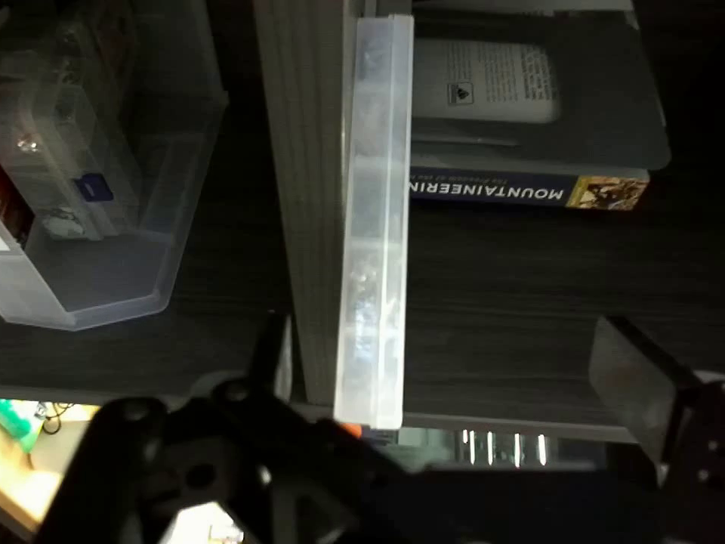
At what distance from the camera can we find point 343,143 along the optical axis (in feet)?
0.64

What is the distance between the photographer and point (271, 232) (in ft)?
1.55

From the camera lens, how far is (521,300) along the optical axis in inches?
17.01

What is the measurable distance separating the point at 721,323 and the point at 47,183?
1.647ft

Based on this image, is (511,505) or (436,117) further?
(436,117)

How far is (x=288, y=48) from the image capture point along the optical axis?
15.9 centimetres

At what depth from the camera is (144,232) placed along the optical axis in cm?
45.4

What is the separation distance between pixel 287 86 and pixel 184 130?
16.12 inches

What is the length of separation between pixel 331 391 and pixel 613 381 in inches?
8.92

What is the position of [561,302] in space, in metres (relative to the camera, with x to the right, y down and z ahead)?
(0.152, 0.023, 0.432)

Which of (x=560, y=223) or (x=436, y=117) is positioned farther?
(x=560, y=223)

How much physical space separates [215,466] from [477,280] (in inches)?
13.82

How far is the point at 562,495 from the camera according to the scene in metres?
0.09

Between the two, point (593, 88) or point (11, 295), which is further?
point (593, 88)

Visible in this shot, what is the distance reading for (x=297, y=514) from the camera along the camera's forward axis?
0.319ft

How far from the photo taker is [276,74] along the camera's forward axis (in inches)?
6.53

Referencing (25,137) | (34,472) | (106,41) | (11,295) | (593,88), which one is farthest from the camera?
(34,472)

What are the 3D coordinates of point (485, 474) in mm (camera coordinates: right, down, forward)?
(21, 34, 95)

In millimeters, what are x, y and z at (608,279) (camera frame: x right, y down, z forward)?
(194, 6, 447)

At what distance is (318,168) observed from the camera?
198 mm

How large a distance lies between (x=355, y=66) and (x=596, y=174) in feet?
0.86

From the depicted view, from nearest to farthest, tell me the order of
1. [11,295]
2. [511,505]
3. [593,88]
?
1. [511,505]
2. [11,295]
3. [593,88]

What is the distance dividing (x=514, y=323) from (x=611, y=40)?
0.26m
